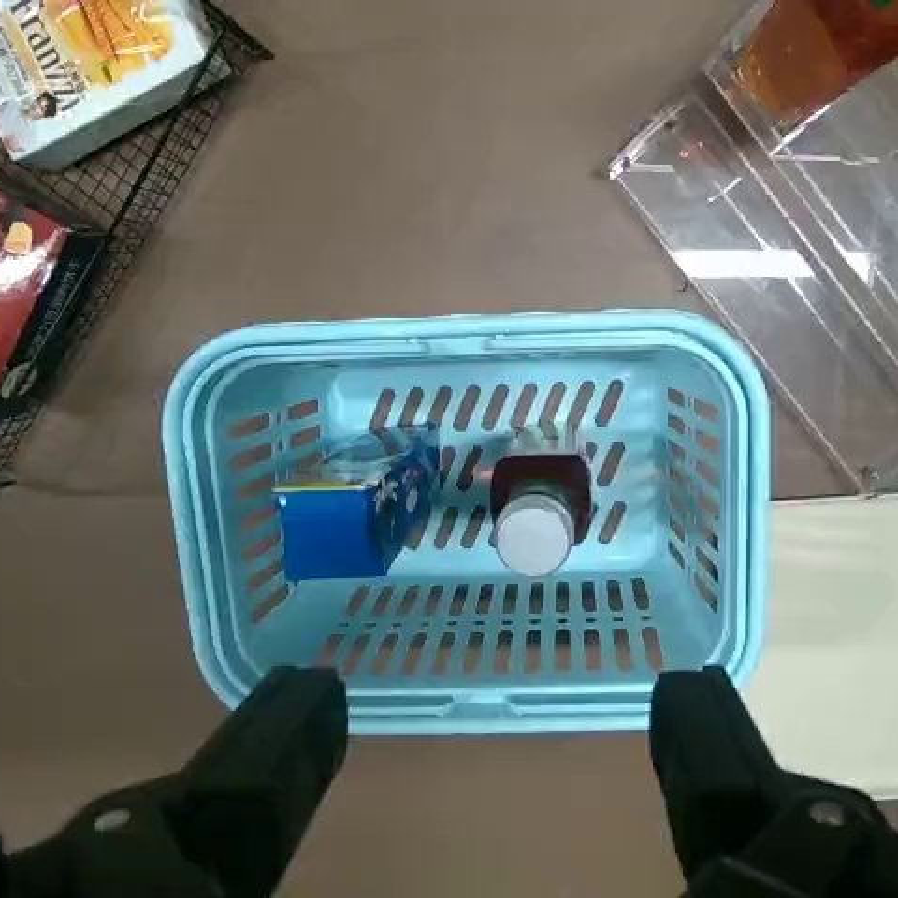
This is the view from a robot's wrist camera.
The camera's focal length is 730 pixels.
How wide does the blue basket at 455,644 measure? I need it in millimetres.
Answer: That'd be about 319 millimetres.
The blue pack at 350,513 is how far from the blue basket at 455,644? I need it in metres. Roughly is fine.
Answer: roughly 0.13 metres
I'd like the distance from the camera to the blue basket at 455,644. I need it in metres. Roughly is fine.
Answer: 0.47 metres.
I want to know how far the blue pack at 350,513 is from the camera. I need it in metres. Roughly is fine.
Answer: 0.39 metres.
